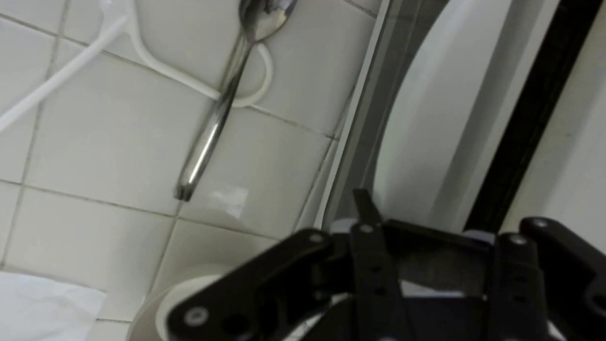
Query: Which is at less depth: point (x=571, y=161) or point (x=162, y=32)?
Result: Point (x=571, y=161).
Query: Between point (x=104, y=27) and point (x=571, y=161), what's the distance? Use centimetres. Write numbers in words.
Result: Twenty-eight centimetres.
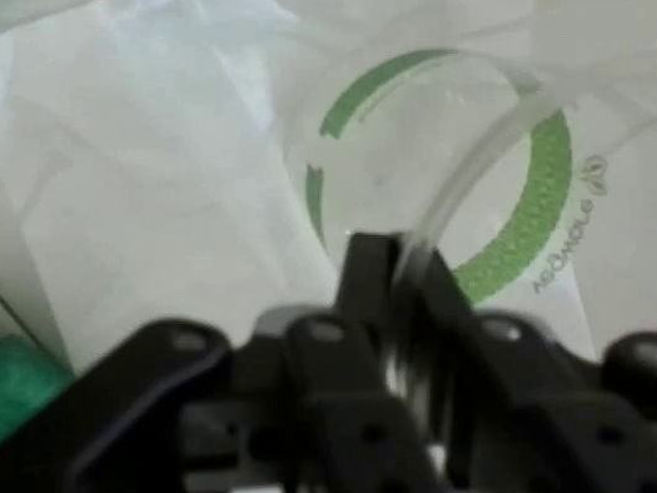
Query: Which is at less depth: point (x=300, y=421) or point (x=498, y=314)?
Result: Point (x=300, y=421).
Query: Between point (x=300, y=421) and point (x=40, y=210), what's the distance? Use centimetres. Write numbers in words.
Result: Seventeen centimetres.
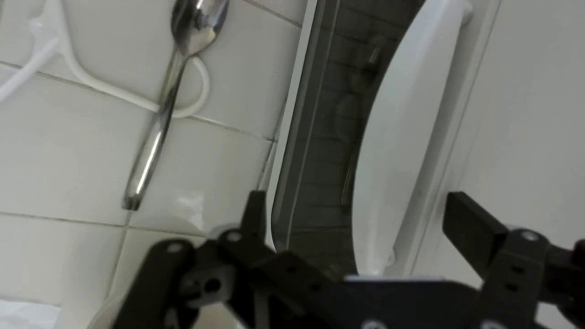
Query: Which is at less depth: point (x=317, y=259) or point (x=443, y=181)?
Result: Point (x=443, y=181).
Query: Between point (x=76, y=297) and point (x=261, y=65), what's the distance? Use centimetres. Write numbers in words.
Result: Twenty-seven centimetres.
